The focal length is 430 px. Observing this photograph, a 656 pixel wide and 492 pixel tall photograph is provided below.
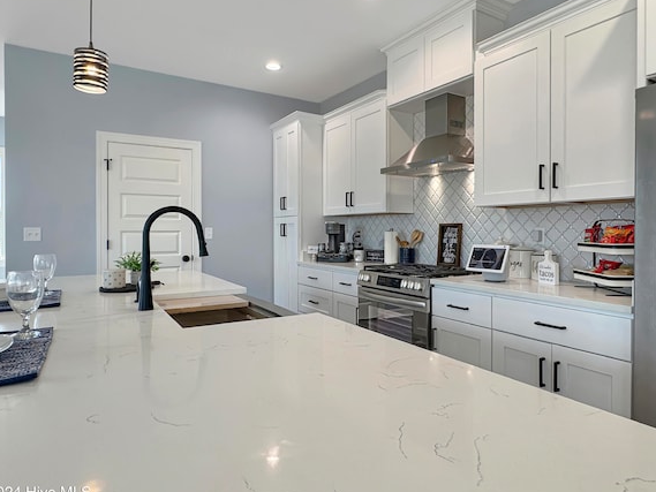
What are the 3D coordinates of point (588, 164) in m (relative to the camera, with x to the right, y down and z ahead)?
(1.34, -0.42, 2.18)

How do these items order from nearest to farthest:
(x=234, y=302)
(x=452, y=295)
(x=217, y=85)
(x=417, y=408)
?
(x=417, y=408)
(x=234, y=302)
(x=452, y=295)
(x=217, y=85)

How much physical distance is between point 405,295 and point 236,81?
3.01 meters

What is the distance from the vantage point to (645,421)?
1.66 m

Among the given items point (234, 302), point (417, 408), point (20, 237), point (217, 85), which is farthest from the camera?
point (217, 85)

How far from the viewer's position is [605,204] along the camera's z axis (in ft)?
7.87

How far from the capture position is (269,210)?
498cm

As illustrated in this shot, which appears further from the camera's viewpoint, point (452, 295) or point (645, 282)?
point (452, 295)

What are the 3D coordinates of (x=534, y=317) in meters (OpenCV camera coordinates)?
(1.02, 0.35, 2.13)

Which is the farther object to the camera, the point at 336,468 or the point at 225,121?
the point at 225,121

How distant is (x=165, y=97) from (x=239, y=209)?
132 cm

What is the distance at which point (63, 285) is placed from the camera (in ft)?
8.19

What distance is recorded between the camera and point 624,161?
79.8 inches

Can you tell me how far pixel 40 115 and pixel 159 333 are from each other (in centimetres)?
349

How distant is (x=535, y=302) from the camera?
212cm

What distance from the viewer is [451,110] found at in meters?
3.19

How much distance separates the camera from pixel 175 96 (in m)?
4.41

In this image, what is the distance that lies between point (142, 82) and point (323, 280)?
2.59 metres

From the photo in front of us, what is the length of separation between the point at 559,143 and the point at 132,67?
380 cm

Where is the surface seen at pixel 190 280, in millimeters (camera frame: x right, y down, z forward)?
(-857, 216, 2758)

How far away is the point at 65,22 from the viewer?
331cm

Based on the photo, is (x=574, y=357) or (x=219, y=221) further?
(x=219, y=221)

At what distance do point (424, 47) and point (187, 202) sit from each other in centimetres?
273
